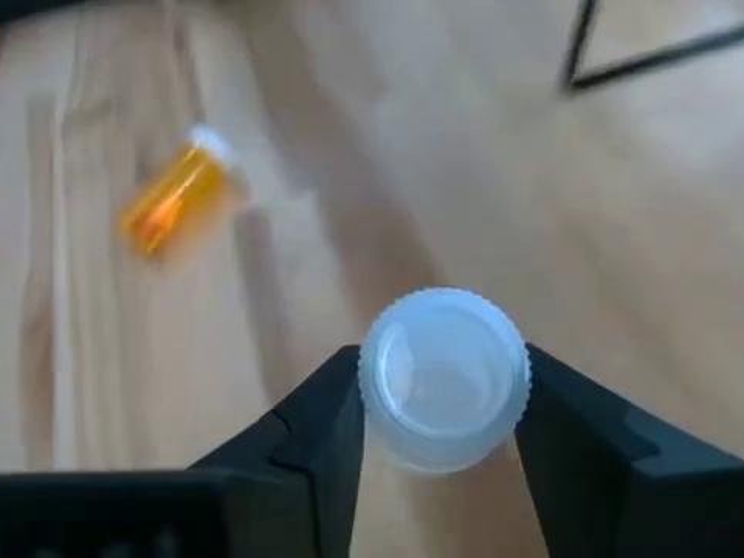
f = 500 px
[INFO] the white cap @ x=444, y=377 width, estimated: 31 mm.
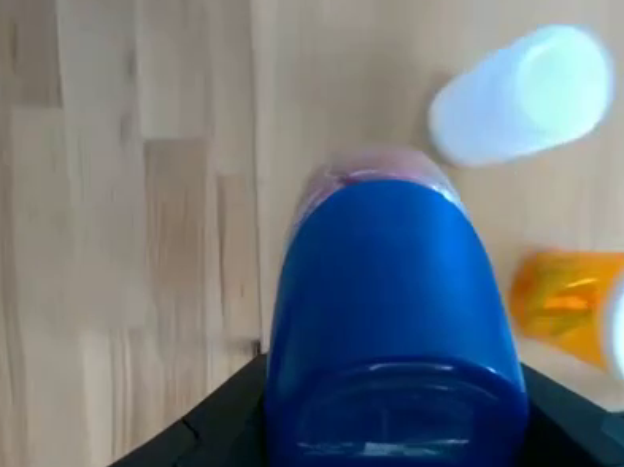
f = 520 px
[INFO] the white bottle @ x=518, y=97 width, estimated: 31 mm.
